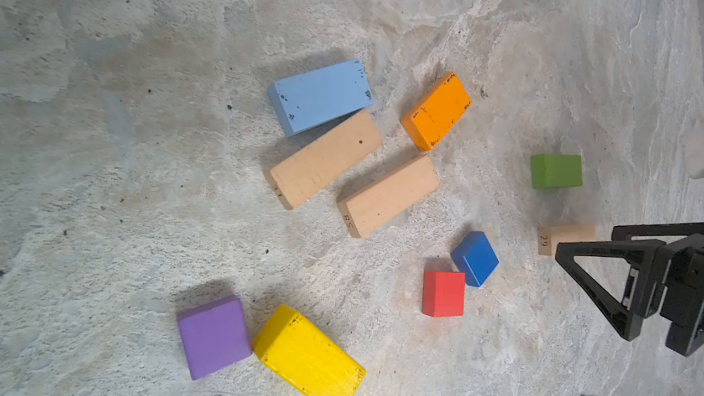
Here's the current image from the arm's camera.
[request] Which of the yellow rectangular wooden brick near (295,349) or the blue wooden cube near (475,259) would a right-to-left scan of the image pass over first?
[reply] The blue wooden cube
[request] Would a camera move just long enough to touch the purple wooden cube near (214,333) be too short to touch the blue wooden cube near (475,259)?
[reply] Yes
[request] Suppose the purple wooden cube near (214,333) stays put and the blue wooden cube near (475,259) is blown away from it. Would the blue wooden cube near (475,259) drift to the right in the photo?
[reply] Yes
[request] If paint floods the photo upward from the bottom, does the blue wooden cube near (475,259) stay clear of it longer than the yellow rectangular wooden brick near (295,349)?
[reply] Yes
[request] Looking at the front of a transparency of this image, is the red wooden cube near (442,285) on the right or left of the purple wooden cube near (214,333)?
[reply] Right
